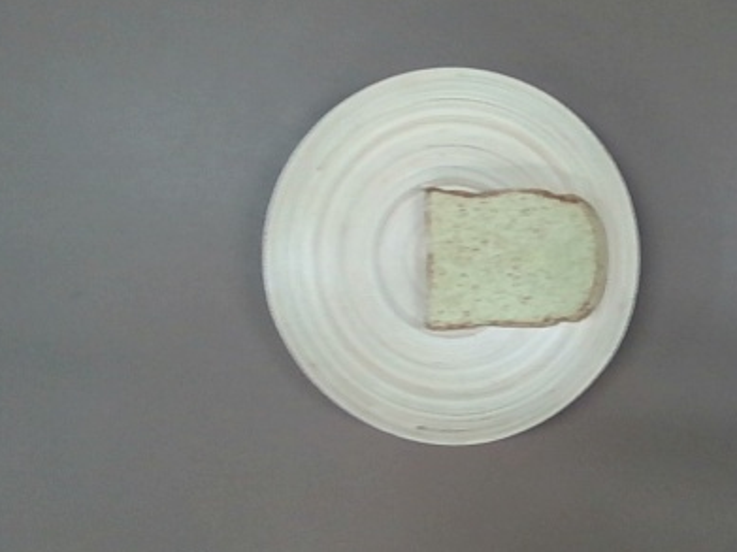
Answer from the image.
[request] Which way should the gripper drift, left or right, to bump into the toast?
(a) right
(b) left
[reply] a
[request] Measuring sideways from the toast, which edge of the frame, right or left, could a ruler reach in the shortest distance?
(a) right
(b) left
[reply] a
